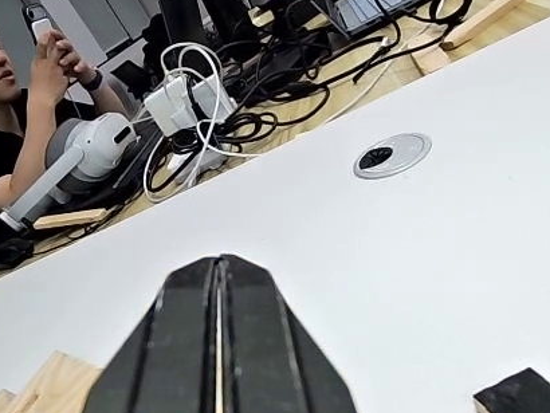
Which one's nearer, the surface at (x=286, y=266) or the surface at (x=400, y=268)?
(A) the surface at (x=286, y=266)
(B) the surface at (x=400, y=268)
(B)
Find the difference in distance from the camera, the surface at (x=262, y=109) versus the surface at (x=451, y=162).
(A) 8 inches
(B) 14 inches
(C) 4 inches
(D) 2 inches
(B)
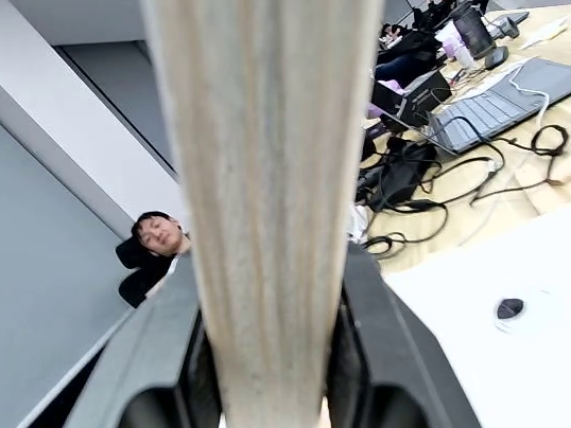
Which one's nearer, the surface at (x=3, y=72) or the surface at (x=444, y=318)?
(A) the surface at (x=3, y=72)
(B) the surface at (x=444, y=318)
(B)
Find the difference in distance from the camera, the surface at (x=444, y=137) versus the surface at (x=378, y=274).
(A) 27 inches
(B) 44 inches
(A)
